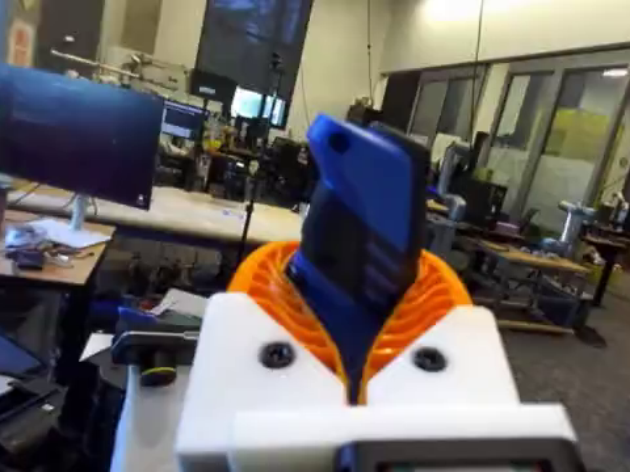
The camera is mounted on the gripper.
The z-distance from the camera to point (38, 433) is 13.3 inches.
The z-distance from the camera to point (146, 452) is 10.8 inches.
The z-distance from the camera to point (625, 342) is 196.1 inches.
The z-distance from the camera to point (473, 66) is 259.2 inches.
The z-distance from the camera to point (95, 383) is 12.3 inches.
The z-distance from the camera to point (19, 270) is 53.1 inches.
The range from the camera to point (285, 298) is 6.2 inches.
